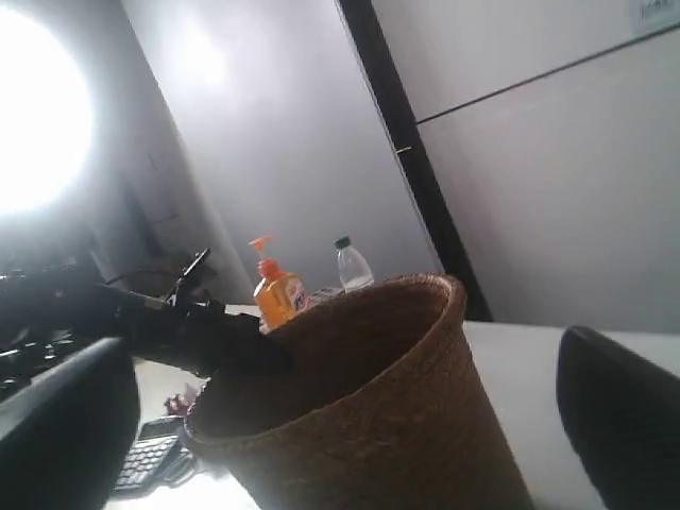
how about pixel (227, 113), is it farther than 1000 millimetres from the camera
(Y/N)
Y
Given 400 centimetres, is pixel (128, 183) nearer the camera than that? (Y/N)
Y
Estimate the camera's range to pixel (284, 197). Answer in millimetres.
1764 millimetres
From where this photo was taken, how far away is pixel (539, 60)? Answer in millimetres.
1117 millimetres
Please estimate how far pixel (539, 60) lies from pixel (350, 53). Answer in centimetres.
46.9 centimetres
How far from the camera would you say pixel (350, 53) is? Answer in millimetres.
1352 millimetres
